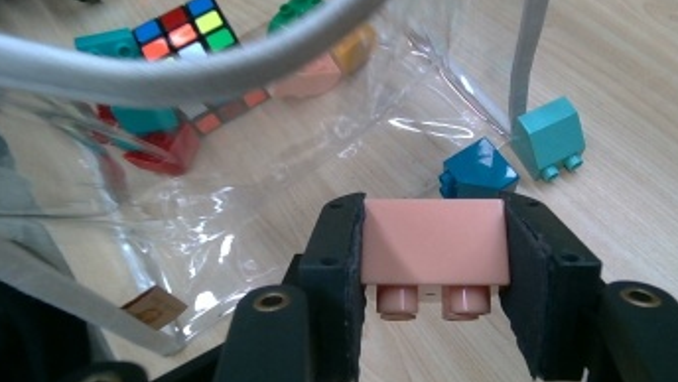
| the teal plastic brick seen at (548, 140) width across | 3.7 centimeters |
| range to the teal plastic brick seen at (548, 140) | 24.1 centimeters |
